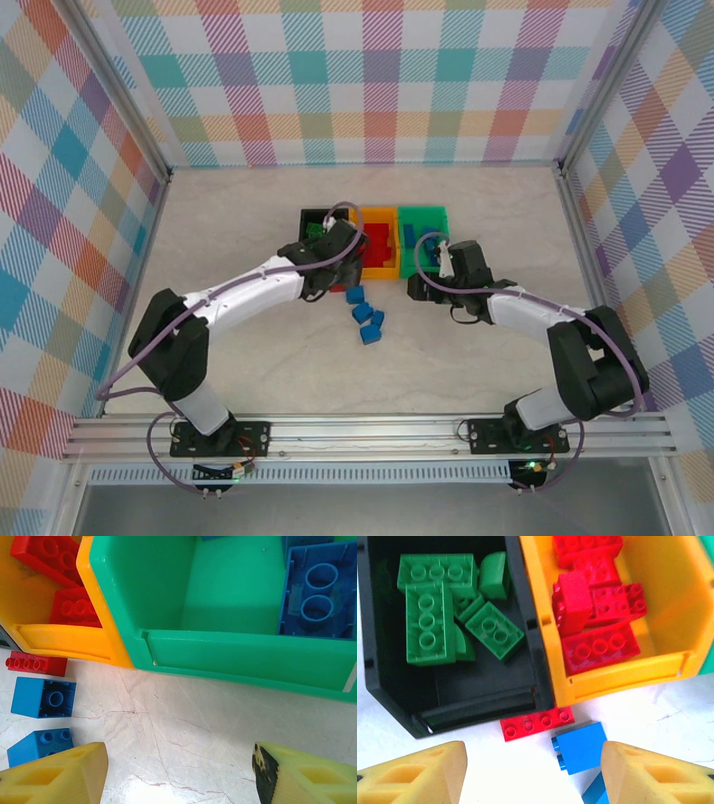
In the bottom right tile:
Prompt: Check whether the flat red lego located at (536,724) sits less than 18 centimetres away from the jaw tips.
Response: yes

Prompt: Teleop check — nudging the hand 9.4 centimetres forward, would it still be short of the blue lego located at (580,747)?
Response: no

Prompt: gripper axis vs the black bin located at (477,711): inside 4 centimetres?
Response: no

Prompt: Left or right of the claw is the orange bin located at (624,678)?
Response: right

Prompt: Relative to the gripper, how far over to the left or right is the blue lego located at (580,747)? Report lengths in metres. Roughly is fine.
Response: right 0.04 metres

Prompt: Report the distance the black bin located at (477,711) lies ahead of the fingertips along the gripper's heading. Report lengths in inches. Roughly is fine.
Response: 3 inches

